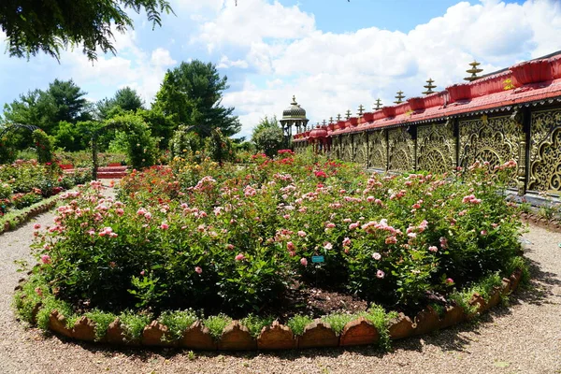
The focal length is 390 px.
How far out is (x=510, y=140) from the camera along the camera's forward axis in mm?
7871

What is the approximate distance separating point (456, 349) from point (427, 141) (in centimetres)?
900

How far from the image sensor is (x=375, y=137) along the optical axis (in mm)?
15641

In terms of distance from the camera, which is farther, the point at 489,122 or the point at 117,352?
the point at 489,122

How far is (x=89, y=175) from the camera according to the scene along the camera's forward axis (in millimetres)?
17250

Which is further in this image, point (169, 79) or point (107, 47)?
point (169, 79)

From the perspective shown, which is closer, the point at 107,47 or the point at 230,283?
the point at 107,47

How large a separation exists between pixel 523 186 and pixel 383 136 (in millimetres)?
7310

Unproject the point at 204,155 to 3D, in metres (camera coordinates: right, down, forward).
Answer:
(-3.17, -1.30, 16.09)

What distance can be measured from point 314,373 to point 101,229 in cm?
242

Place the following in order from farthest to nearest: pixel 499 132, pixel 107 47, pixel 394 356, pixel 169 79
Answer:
pixel 169 79, pixel 499 132, pixel 394 356, pixel 107 47

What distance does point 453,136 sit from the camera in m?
9.80

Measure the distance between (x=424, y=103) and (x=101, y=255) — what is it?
1088 centimetres

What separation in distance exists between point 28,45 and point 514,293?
16.2 ft

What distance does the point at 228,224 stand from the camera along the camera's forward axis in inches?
153

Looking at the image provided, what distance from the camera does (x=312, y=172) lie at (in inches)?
378

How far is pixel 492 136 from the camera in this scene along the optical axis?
27.6 feet

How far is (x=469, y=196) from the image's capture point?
14.4ft

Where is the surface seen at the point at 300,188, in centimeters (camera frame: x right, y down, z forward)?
(32, 2, 611)

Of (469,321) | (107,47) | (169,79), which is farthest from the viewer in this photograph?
(169,79)

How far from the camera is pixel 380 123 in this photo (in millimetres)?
14562

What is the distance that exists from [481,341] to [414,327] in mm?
594

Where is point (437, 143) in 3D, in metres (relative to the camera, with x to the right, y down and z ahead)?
(4.36, -1.21, 10.76)
